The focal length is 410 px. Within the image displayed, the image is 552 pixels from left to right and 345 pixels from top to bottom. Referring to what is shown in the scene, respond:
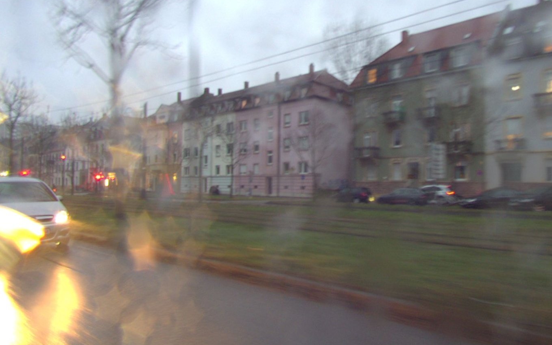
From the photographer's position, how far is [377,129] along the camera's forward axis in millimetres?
42732

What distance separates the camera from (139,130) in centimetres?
3992

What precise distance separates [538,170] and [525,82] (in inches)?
287

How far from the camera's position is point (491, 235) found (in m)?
10.2

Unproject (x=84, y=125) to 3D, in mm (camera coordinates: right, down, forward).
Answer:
(-21887, -5198, 48748)

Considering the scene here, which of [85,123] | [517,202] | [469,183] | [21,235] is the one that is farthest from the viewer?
[85,123]

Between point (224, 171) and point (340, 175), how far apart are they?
18754mm

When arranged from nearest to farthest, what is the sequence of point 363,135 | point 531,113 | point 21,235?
point 21,235, point 531,113, point 363,135

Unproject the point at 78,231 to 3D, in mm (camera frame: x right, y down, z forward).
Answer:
(-5400, 1579, 11724)

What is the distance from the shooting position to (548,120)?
31.1 m

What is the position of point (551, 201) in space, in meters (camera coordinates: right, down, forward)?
(1.25, 0.13, 1.73)

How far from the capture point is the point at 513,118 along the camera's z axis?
3291 centimetres

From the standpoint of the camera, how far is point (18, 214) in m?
9.66

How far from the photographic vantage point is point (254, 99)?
5843 cm

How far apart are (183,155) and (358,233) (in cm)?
6282

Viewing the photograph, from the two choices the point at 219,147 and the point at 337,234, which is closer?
the point at 337,234

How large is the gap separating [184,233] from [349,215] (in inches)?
370

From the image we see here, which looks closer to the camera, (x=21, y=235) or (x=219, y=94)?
(x=21, y=235)

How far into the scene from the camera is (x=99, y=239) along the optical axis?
33.6 ft

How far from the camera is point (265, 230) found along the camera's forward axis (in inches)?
439

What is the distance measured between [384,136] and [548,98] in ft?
50.8

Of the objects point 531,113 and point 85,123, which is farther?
point 85,123

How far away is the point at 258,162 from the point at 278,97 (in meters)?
9.10
